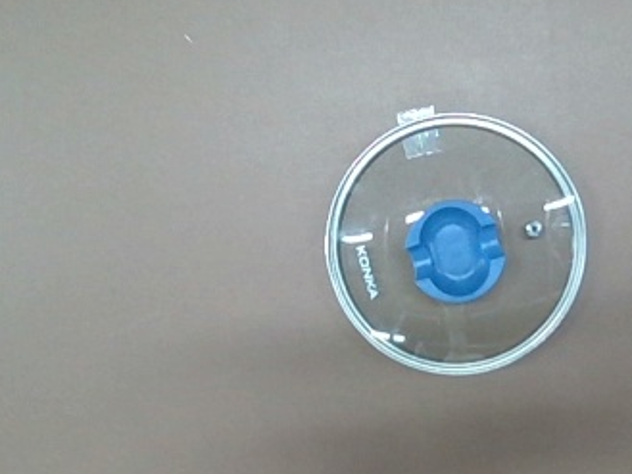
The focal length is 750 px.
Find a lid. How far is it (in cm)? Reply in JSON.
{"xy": [456, 233], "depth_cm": 44.4}
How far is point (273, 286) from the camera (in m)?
0.504
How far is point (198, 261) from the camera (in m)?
0.503
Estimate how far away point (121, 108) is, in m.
0.486
